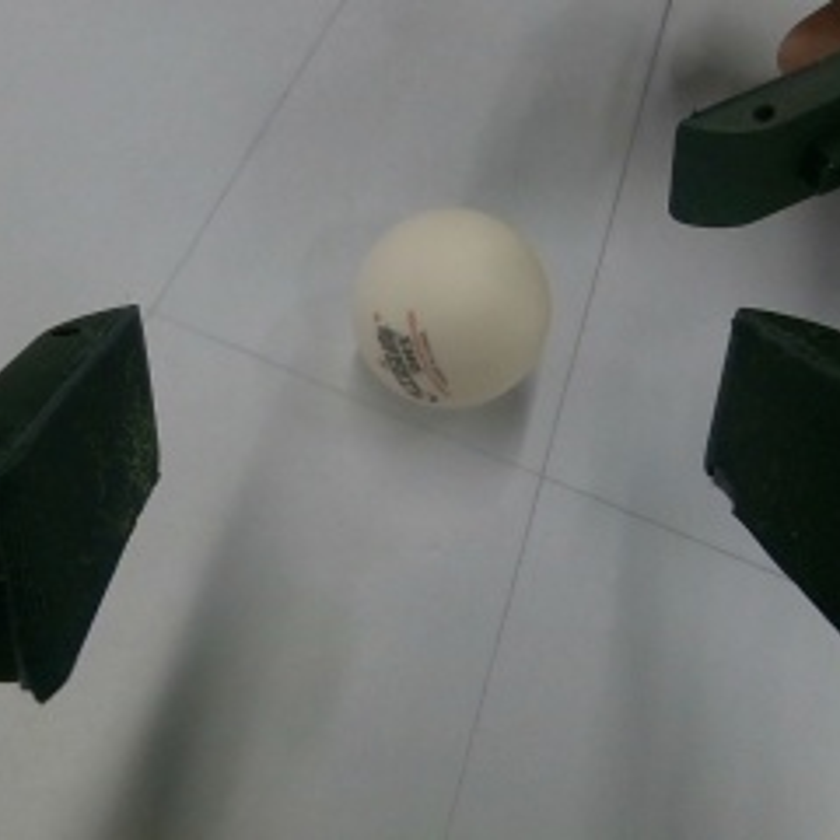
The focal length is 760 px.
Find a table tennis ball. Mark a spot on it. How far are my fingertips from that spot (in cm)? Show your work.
Where the fingertips would meet: pixel (417, 387), depth ≈ 10.8 cm
Table tennis ball: pixel (453, 288), depth ≈ 13.8 cm
Ahead = object depth − fingertip depth = 13.8 − 10.8 = 3.0 cm
Right of the fingertips ≈ 0.8 cm
Down from the fingertips ≈ -1.9 cm
Straight-line distance = √(ahead² + right² + down²) = √(3.0² + 0.8² + (-1.9)²) = 3.6 cm
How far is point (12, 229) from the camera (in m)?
0.166
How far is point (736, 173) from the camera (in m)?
0.121
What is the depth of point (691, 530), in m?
0.167
